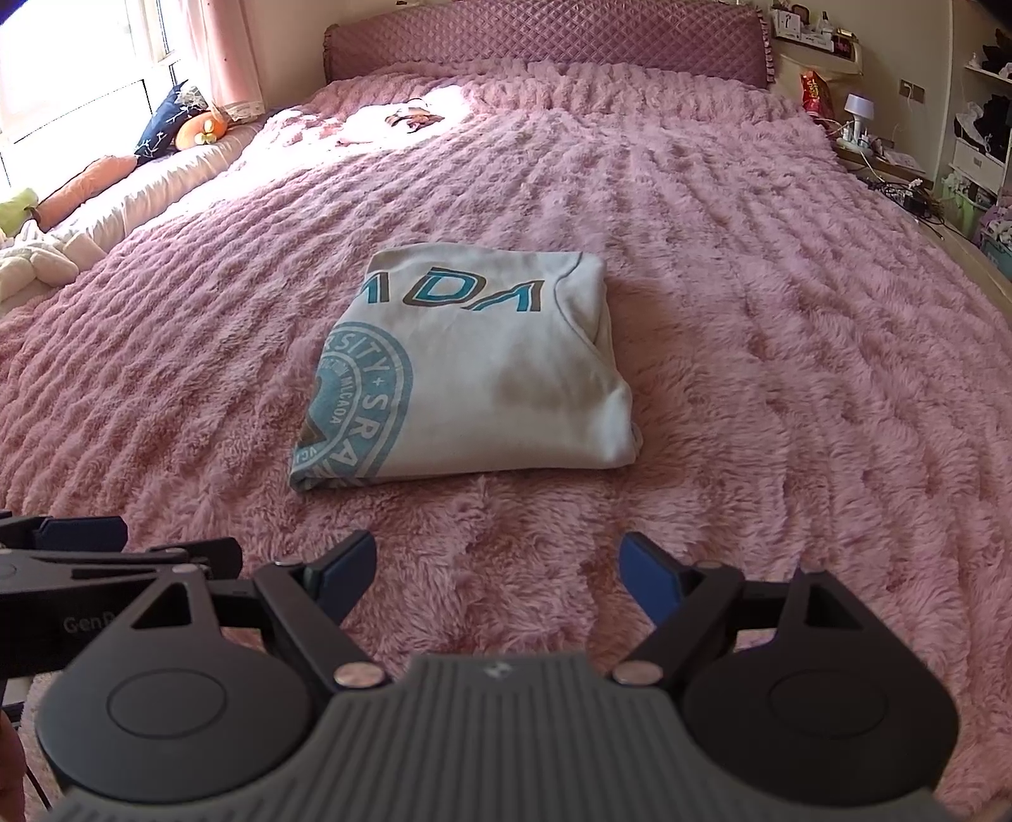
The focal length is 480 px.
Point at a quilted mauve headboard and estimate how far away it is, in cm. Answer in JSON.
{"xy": [676, 35], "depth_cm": 134.9}
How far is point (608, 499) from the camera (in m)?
0.291
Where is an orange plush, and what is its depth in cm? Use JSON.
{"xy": [205, 129], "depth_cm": 122.8}
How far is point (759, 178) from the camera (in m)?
0.753
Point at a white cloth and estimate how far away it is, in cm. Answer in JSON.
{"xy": [465, 358], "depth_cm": 34.9}
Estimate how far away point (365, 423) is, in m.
0.323
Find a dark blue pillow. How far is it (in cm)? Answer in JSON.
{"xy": [177, 107], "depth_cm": 118.5}
